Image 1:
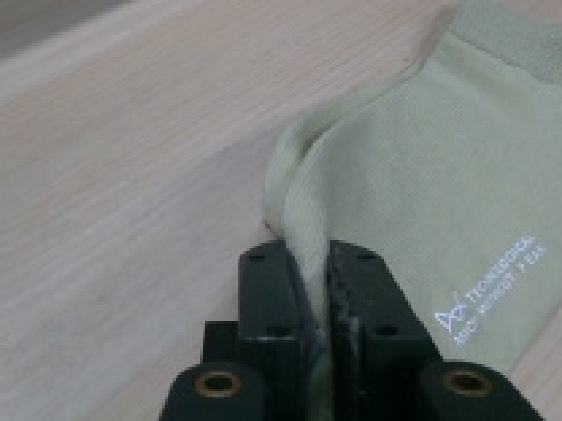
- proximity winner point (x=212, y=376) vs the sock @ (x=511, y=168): point (x=212, y=376)
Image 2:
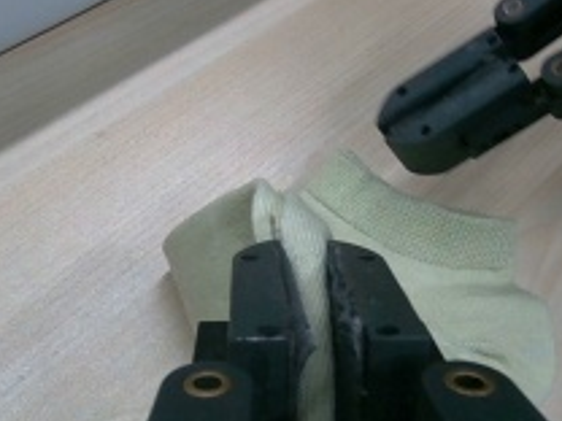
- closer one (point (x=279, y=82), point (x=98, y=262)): point (x=98, y=262)
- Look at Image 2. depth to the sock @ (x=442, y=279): 19.3 cm
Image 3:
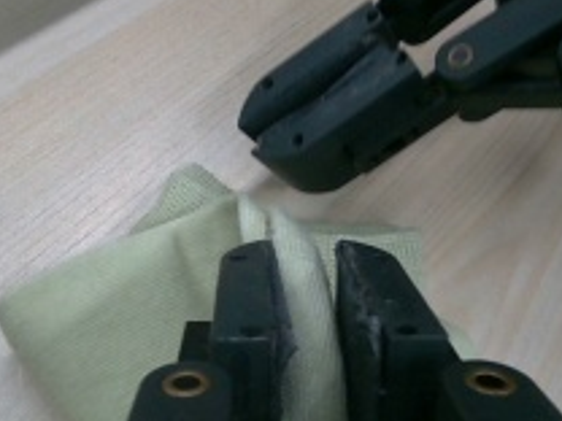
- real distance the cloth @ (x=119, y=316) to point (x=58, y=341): 1.4 cm
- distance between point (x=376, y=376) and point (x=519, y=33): 7.9 cm
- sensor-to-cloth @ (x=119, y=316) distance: 10.8 cm
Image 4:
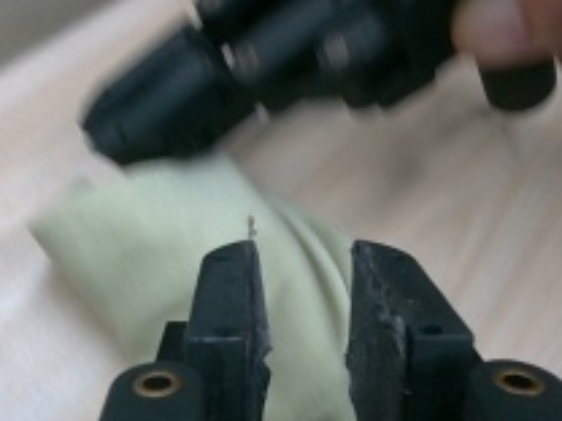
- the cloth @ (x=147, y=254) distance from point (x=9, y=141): 6.9 cm
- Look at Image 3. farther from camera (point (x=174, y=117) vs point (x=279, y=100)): point (x=174, y=117)
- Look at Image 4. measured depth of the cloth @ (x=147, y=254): 14.3 cm
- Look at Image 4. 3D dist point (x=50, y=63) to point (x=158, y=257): 9.2 cm
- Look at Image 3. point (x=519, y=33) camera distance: 11.6 cm
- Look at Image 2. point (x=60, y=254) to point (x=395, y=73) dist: 15.0 cm
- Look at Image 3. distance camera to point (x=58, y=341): 11.0 cm
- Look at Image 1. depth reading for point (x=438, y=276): 15.6 cm
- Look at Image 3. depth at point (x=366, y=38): 13.3 cm
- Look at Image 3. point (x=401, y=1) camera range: 13.2 cm
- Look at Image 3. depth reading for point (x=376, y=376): 6.9 cm
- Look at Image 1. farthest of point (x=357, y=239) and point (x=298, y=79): point (x=298, y=79)
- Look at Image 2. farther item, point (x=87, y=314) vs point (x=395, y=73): point (x=395, y=73)
